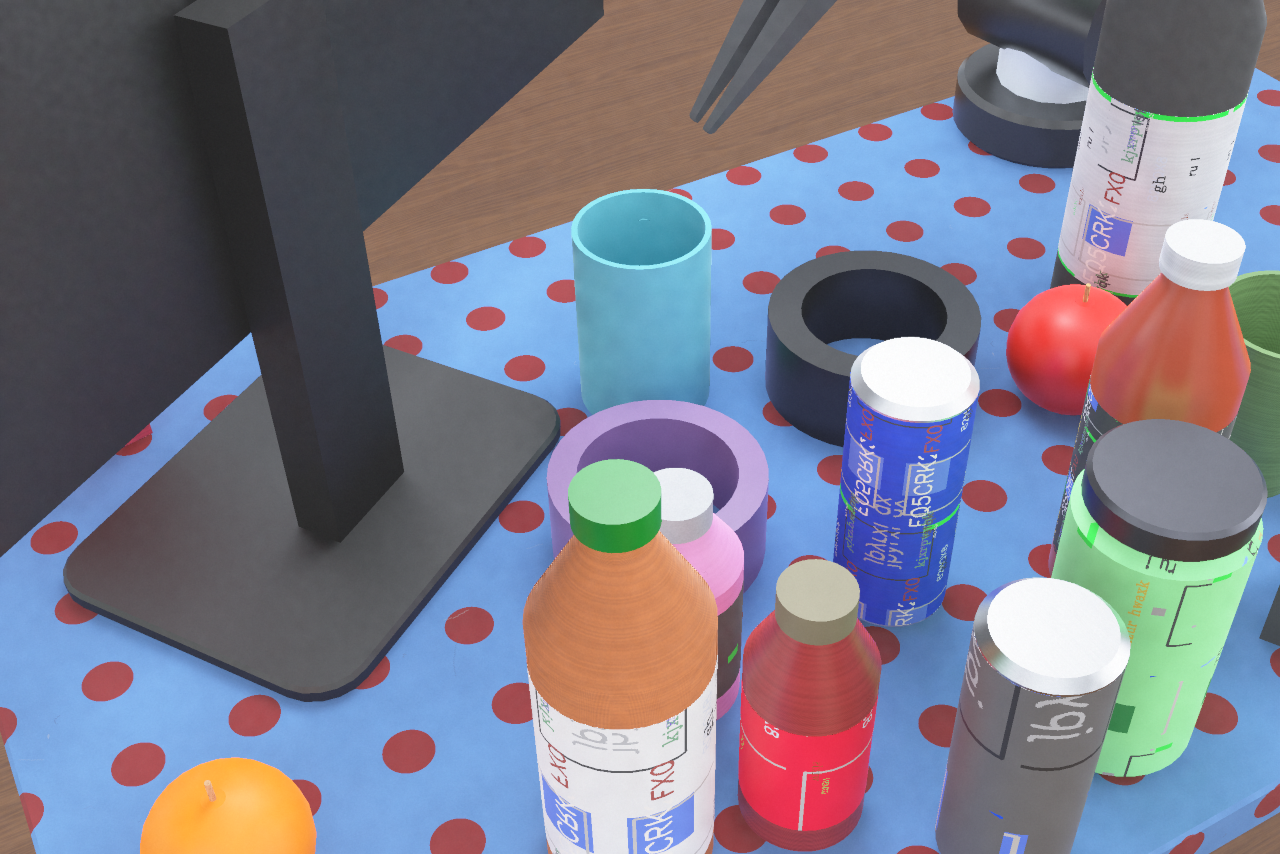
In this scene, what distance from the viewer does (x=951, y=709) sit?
0.666m

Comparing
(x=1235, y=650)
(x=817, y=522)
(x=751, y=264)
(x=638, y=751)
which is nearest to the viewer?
(x=638, y=751)

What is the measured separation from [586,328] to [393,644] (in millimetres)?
190

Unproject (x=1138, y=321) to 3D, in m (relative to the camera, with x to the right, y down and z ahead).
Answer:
(0.202, -0.043, 0.618)

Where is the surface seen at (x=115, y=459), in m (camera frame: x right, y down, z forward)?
(-0.274, 0.017, 0.798)

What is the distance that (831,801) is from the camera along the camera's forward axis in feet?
1.950

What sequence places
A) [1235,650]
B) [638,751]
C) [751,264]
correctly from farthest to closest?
[751,264], [1235,650], [638,751]

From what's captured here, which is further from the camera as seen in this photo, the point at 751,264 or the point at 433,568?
the point at 751,264

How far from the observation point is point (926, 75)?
2.598 m

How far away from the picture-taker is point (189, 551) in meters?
0.733

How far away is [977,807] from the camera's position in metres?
0.567

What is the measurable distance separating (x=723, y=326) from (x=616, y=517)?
40.3 centimetres

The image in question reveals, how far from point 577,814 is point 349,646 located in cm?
17.3

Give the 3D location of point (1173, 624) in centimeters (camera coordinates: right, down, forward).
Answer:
(19.8, 7.3, 56.7)

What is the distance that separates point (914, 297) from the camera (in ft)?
2.714

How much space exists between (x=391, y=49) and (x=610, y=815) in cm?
36.1

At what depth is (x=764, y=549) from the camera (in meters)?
0.733

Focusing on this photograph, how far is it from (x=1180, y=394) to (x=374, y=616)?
1.194ft

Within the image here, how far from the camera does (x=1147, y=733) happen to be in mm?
612

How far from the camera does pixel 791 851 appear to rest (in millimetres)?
616

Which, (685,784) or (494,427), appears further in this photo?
(494,427)

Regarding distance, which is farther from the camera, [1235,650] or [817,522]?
[817,522]

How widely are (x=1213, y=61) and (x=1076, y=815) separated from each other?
1.213ft
